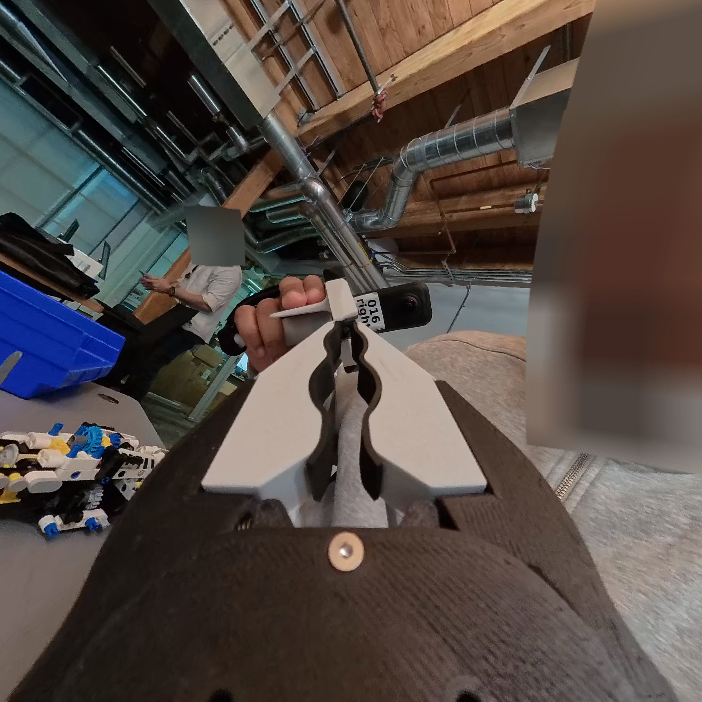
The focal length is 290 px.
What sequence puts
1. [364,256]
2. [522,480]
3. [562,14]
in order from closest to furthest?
[522,480] < [562,14] < [364,256]

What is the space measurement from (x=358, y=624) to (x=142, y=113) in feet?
16.330

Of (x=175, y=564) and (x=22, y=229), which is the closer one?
(x=175, y=564)

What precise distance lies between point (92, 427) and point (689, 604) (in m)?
0.401

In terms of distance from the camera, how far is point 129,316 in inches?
85.61

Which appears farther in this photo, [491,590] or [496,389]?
[496,389]

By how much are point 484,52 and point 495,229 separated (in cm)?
154.3

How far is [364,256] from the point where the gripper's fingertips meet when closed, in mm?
3086

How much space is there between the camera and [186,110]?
344.1 centimetres

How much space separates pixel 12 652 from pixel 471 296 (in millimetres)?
3464

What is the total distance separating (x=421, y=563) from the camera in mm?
49

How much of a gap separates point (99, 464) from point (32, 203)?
24.511 feet

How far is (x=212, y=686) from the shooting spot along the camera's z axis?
0.123ft

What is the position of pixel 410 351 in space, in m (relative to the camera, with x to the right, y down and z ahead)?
(0.084, 0.000, 0.415)

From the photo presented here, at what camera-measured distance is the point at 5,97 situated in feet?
14.897

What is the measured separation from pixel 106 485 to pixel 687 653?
1.253ft

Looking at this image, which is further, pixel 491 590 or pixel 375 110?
pixel 375 110

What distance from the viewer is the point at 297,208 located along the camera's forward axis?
291.2 centimetres

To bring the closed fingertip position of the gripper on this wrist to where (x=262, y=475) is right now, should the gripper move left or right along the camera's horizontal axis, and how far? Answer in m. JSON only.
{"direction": "left", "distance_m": 0.020}

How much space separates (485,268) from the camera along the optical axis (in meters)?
2.975

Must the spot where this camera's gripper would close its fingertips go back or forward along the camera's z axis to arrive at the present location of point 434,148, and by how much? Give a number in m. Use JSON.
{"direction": "forward", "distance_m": 1.779}

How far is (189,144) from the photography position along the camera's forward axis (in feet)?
12.522

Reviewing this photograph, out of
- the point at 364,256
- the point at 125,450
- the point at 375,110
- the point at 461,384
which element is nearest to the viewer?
the point at 125,450

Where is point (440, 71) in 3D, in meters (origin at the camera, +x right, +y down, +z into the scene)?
(0.568, -1.781, 1.879)

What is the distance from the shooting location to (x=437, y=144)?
1.907 meters

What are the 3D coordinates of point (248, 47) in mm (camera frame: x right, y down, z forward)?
(-751, -2212, 2148)

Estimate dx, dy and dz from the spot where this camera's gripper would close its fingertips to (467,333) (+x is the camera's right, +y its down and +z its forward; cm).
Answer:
(15.9, -0.9, 24.8)
